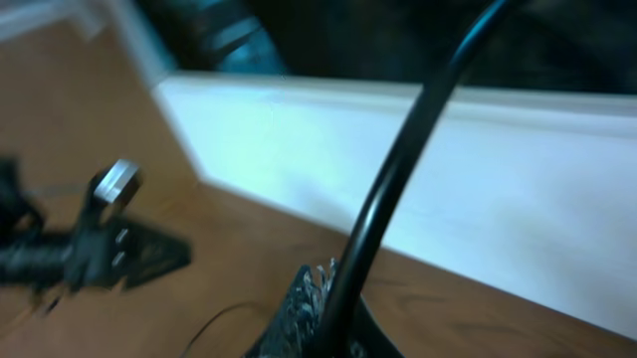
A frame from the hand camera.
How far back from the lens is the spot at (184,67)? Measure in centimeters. The spot at (184,67) sits about 111.2 cm away.
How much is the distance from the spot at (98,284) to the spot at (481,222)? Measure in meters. They're about 0.546 m apart.
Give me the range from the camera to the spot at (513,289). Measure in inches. I'd say 23.6 in.
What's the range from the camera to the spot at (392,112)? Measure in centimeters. 51.8 cm.
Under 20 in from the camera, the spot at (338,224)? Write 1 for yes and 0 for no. 0
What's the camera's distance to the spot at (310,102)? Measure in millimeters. 618 mm.
